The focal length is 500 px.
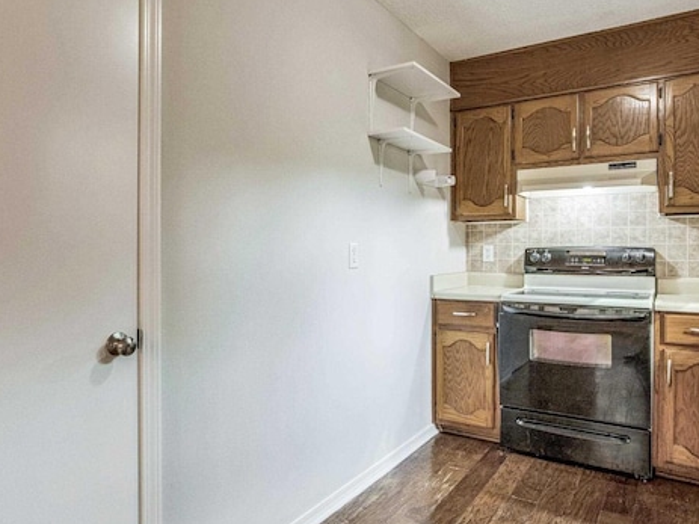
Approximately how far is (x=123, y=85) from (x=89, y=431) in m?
0.91

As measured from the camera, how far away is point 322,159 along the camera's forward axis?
2139 millimetres

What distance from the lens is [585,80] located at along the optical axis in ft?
9.78

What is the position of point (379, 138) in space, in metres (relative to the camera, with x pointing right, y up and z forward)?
(0.15, 0.63, 2.53)

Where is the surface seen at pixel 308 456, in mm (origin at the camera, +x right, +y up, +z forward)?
(-171, -810, 2084)

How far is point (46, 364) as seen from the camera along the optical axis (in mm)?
1182

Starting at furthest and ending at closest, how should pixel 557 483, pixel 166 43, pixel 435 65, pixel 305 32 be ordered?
pixel 435 65 → pixel 557 483 → pixel 305 32 → pixel 166 43

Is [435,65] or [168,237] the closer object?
[168,237]

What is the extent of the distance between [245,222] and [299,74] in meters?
0.69

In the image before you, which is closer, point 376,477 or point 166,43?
point 166,43

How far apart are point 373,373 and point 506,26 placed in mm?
2061

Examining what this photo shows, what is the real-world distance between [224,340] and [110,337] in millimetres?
422

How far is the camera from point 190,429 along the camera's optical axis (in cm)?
157

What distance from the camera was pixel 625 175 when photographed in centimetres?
288

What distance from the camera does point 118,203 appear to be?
1326 mm

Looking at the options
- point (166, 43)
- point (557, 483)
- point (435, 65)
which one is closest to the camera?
point (166, 43)

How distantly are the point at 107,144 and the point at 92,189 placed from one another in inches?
5.1

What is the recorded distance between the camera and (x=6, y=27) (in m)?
1.10

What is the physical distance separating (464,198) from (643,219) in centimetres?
108

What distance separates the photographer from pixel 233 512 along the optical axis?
1.72 meters

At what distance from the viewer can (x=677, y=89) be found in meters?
2.76

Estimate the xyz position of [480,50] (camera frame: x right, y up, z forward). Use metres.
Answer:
(0.83, 1.34, 3.19)

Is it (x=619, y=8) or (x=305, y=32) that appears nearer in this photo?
(x=305, y=32)
